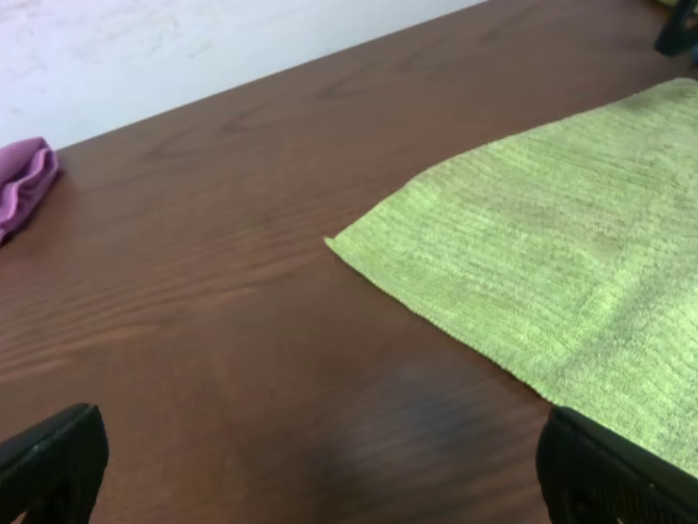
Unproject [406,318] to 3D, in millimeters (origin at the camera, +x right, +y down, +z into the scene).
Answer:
(34, 33, 285)

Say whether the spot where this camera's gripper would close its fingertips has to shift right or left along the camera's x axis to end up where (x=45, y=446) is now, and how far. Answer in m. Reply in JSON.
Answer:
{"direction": "left", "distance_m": 0.042}

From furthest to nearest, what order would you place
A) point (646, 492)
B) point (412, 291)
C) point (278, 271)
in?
point (278, 271) > point (412, 291) > point (646, 492)

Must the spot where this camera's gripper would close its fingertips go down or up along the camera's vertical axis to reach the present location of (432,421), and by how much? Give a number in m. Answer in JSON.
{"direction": "down", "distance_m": 0.045}

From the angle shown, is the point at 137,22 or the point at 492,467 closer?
the point at 492,467

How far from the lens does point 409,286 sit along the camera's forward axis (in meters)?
0.301

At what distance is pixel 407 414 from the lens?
0.794ft

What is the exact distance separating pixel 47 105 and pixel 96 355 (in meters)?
0.371

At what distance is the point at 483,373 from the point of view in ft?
0.825

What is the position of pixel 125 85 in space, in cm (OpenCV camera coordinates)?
(-26.3, -20.8, 53.7)

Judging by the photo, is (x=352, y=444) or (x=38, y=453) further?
(x=352, y=444)

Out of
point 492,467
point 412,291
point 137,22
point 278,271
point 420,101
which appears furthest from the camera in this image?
point 137,22

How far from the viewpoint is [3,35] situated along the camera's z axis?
0.464m

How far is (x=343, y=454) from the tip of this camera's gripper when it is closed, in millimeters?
150

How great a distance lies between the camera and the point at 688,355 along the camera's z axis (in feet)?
0.784

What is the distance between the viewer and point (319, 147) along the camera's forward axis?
0.440 m

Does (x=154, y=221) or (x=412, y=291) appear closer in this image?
(x=412, y=291)

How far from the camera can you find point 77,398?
0.923ft

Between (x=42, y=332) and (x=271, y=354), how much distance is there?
7.15 inches

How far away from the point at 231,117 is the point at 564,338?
0.411 m

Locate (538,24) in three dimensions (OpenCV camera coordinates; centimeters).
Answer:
(21.4, -27.0, 54.8)

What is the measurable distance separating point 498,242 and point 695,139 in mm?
175

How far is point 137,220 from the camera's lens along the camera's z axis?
0.408m

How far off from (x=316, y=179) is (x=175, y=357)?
0.190 metres

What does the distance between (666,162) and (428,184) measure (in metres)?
0.164

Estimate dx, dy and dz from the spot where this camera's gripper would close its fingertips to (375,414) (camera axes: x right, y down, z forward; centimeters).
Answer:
(2.1, 4.4, 15.0)

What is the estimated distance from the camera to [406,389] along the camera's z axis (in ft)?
0.827
